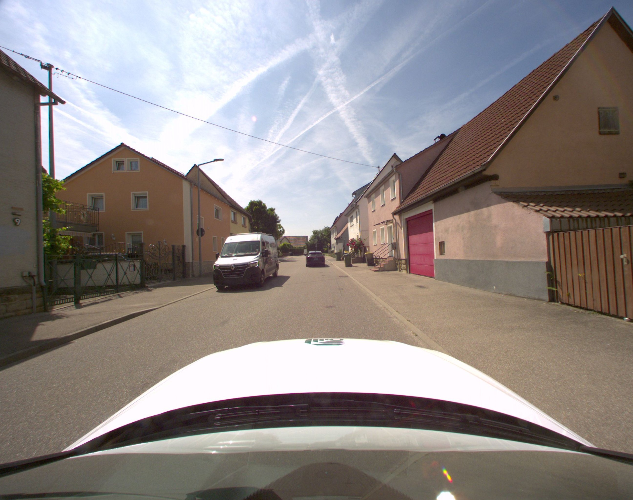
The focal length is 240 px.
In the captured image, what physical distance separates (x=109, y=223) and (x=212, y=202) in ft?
21.3

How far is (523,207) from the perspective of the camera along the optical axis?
594cm

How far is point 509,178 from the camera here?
7036 mm

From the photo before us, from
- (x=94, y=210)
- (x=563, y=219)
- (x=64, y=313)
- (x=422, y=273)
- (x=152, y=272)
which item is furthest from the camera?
(x=94, y=210)

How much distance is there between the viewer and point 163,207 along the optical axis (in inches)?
593

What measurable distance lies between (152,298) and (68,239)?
589 cm

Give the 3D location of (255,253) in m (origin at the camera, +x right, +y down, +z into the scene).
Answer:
(-3.05, 0.24, 11.12)

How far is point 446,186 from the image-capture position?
8.44 meters

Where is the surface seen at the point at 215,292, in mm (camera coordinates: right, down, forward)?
(-4345, 1770, 9773)

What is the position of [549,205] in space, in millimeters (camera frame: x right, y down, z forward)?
(5773, -1068, 5995)

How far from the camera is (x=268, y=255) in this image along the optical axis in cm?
1140

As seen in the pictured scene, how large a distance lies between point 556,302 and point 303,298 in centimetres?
619

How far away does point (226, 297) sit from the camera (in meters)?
8.30

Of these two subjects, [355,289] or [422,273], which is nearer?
[355,289]

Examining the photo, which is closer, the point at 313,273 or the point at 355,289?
the point at 355,289

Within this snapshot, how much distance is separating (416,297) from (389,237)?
9.23m

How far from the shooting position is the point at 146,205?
15031mm

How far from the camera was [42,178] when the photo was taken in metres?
7.06

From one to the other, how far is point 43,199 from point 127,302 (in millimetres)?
3812

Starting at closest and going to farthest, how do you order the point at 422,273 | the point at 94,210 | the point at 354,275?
1. the point at 422,273
2. the point at 354,275
3. the point at 94,210

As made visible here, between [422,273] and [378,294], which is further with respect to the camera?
[422,273]

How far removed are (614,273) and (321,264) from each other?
18022 mm

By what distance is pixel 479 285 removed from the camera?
24.6 ft
